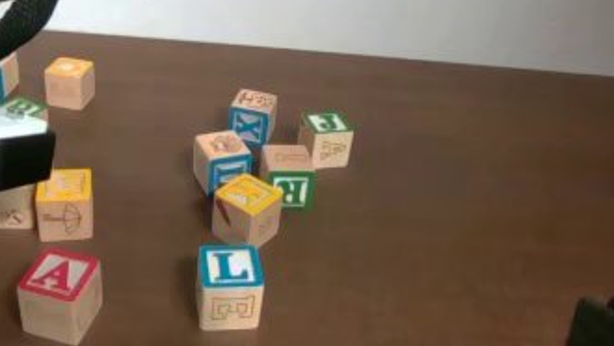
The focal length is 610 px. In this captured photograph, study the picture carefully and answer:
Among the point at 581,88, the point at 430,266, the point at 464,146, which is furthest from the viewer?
the point at 581,88

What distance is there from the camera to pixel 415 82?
0.605 m

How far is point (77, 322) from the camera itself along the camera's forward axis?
0.282m

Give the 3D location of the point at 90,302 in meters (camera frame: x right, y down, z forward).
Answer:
(-0.106, 0.063, 0.290)

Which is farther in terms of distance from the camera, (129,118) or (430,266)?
(129,118)

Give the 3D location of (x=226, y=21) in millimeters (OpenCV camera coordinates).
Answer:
(-84, -156, 606)

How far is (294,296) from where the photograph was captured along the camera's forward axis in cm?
34.1

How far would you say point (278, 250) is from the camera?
0.368m

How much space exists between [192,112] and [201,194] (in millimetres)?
112

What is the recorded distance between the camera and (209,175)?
38.9 cm

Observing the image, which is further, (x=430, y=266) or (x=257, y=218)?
(x=430, y=266)

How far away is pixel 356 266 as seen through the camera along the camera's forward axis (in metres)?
0.368

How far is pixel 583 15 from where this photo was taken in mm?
652

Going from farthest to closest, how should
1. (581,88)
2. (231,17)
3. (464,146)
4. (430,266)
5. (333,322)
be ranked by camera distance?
(581,88), (231,17), (464,146), (430,266), (333,322)

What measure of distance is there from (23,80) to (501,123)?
42.2 centimetres

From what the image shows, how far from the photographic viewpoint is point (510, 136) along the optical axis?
53.9cm

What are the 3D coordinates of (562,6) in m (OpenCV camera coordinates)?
(0.259, -0.172, 0.643)

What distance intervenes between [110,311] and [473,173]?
289 mm

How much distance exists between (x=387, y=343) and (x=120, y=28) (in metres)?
0.428

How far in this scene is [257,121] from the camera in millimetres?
443

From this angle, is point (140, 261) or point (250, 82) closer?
point (140, 261)

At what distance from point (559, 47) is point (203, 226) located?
1.550ft

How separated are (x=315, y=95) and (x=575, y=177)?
0.217 metres
